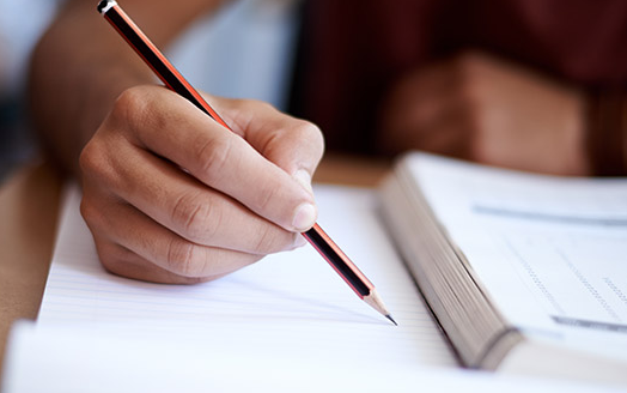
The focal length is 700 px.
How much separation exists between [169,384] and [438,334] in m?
0.17

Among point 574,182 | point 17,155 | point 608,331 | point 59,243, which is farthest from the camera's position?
point 17,155

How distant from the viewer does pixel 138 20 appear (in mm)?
748

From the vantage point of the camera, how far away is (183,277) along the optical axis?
0.41 metres

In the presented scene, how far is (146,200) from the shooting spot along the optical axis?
1.26 feet

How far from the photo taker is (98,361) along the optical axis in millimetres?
276

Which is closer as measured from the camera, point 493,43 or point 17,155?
point 493,43

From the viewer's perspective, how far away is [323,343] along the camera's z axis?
367 mm

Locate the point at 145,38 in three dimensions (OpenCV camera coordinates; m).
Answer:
(-0.10, -0.09, 0.40)

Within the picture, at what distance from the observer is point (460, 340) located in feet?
1.23

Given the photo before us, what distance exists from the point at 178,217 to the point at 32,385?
0.13m

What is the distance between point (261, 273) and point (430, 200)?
5.3 inches

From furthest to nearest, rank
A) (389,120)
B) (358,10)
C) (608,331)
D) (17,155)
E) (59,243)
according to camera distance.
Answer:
1. (17,155)
2. (358,10)
3. (389,120)
4. (59,243)
5. (608,331)

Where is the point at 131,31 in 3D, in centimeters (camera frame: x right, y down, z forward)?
(-11, -10, 40)

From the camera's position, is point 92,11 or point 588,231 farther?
point 92,11

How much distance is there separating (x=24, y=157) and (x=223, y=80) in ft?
2.92

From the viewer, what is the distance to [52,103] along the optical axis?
0.62 metres

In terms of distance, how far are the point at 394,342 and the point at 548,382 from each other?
0.10 meters

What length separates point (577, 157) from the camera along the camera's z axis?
0.72 metres

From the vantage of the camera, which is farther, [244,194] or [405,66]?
[405,66]

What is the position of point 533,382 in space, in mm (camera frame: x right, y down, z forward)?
(93, 79, 298)

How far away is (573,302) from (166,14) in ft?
1.87

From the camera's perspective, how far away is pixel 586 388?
30 centimetres
